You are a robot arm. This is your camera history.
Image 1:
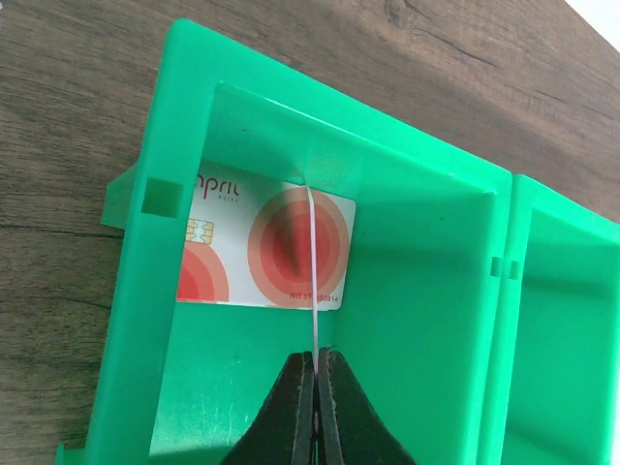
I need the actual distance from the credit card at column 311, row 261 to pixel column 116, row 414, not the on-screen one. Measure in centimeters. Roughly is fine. Roughly 11 cm
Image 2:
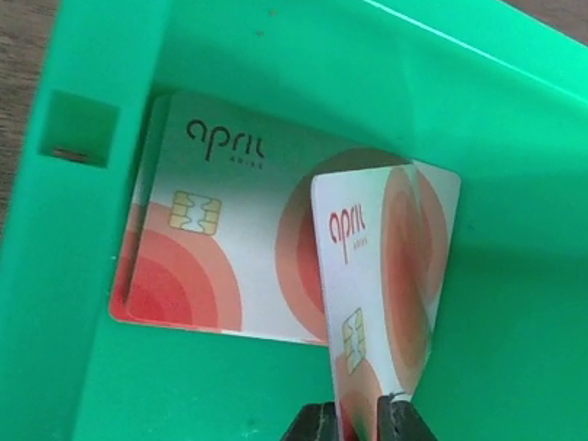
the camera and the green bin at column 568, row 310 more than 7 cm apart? Yes
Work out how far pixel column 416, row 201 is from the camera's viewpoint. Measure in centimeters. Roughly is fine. Roughly 16 cm
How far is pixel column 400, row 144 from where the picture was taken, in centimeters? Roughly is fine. Roughly 14 cm
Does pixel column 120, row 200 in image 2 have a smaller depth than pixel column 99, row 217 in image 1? Yes
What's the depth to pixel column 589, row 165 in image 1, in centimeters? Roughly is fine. Roughly 35 cm
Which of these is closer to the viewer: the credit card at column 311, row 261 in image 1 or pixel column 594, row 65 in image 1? The credit card at column 311, row 261 in image 1
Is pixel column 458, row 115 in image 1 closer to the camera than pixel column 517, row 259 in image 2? No
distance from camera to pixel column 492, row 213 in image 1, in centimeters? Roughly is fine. Roughly 13 cm
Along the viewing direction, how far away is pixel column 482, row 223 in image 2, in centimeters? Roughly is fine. Roughly 15 cm
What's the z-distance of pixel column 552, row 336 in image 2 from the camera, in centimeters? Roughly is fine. Roughly 13 cm
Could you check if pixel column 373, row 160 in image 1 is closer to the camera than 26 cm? Yes
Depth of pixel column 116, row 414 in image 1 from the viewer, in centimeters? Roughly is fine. Roughly 7 cm
